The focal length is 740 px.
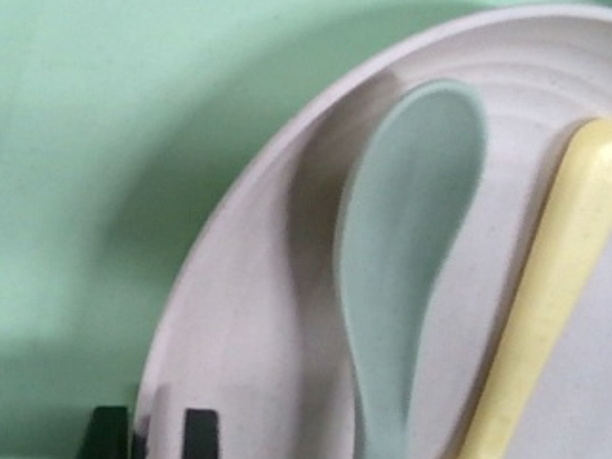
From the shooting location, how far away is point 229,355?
6.57 inches

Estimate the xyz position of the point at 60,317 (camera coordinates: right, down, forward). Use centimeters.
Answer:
(-5.4, 1.9, 15.8)

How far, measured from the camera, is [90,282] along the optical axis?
6.26 inches

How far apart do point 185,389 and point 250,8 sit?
85 mm

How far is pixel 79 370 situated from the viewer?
0.162 m

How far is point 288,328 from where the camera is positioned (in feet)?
0.572

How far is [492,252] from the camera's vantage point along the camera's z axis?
0.203 meters

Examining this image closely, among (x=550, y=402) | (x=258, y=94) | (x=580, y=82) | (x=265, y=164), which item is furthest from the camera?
(x=550, y=402)

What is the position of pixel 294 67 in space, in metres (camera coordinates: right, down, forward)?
(-0.003, -0.037, 0.170)

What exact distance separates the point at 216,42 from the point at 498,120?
7.5cm

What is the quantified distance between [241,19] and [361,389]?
0.086 meters

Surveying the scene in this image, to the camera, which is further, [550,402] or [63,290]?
[550,402]

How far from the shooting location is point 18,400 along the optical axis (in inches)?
6.20

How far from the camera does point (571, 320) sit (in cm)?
22.0

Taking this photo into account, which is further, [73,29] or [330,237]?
[330,237]

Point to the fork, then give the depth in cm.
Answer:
(538, 309), 20.6 cm

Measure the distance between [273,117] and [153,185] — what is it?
3.2cm

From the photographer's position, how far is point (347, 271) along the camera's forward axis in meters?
0.162
